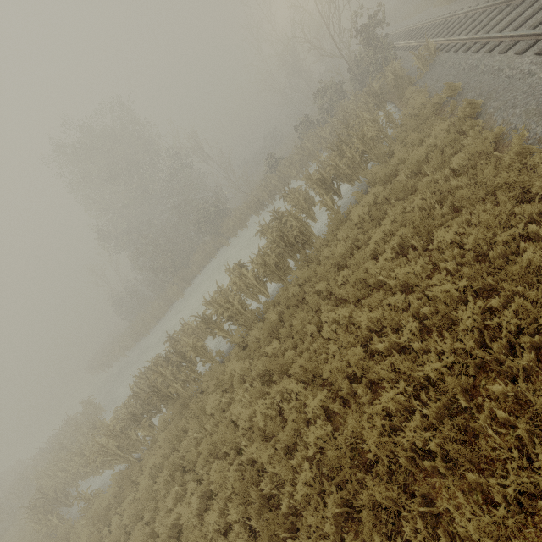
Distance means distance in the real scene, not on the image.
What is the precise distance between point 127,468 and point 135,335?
2115 cm

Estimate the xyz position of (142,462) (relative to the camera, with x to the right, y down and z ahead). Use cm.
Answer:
(-447, 668, 944)

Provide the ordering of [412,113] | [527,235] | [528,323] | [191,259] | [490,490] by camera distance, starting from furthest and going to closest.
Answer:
[191,259] > [412,113] > [527,235] > [528,323] > [490,490]

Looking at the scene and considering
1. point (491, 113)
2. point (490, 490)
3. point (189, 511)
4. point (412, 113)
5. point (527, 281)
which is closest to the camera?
point (490, 490)

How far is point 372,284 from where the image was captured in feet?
23.1

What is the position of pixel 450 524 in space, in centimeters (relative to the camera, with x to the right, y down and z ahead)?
(223, 316, 338)

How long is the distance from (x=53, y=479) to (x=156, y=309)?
51.2 feet

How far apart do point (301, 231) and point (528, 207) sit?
696 centimetres

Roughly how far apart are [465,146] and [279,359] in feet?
27.0

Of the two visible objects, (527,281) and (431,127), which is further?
(431,127)

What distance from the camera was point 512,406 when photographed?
11.9 ft

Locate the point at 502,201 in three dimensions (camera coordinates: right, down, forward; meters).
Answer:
(4.62, -1.39, 5.40)

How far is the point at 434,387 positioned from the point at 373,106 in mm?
16202

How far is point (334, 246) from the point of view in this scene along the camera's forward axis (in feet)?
31.6

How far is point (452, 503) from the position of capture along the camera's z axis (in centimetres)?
348

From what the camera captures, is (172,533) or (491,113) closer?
(172,533)

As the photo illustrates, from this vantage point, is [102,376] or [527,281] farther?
[102,376]

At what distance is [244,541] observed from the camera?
5.02 metres

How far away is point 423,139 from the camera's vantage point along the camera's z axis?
9.55 metres

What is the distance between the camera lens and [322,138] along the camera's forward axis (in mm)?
20469

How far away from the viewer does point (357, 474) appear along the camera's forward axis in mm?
4152
